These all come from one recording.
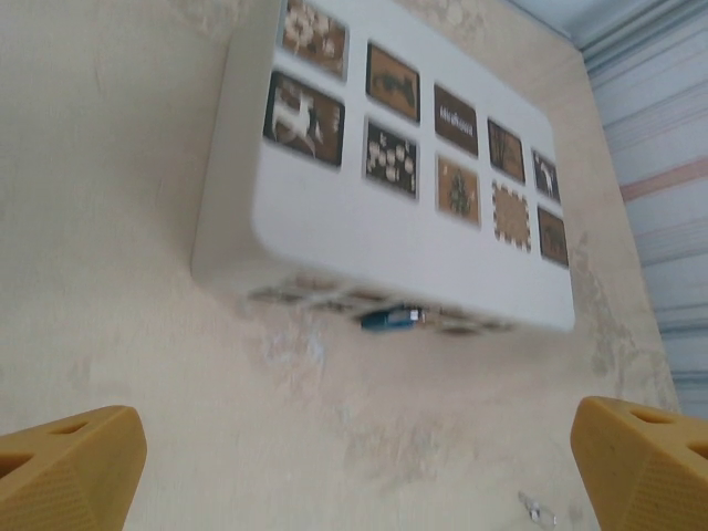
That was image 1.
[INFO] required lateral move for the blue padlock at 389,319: Right.
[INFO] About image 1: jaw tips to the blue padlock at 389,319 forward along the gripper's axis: 15.0 cm.
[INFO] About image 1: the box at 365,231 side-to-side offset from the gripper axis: 0.6 cm right.
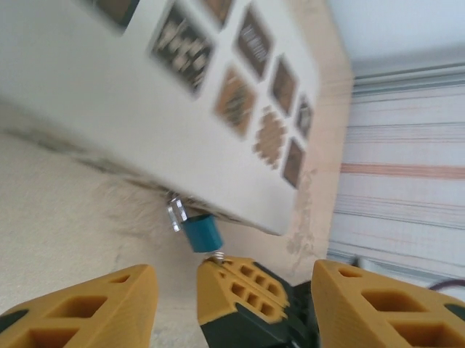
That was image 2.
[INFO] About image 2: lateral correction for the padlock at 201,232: Left.
